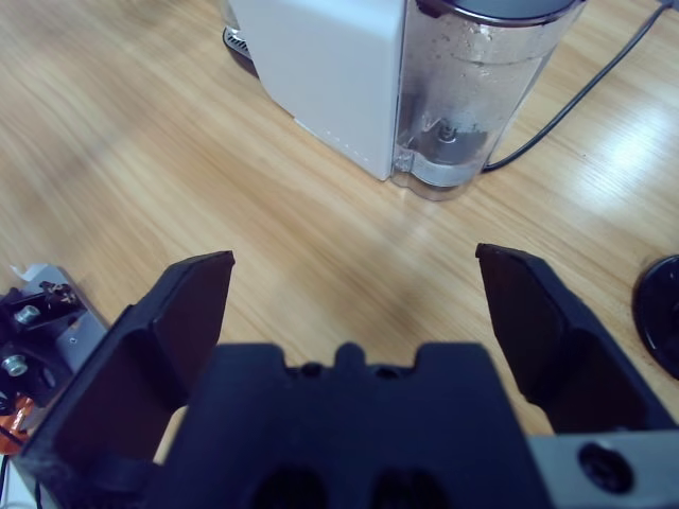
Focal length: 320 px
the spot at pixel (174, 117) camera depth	35.3 cm.
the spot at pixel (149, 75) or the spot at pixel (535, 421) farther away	The spot at pixel (149, 75).
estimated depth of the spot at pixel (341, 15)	18.4 cm.
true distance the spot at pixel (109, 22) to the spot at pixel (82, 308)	41.0 cm.
